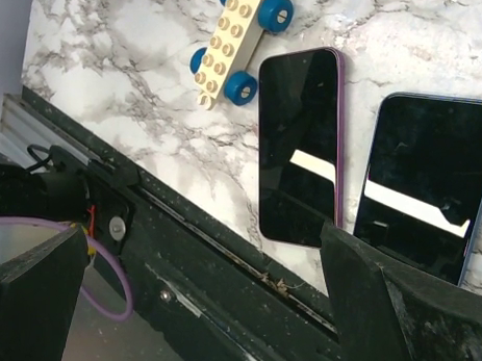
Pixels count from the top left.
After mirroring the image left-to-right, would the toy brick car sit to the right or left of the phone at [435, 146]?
right
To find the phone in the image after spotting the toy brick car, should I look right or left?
right
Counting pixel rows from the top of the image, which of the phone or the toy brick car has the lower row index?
the toy brick car
